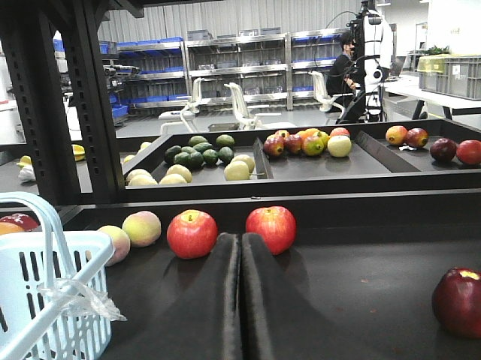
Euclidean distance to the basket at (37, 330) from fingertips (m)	0.307
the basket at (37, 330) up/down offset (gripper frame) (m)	down: 0.187
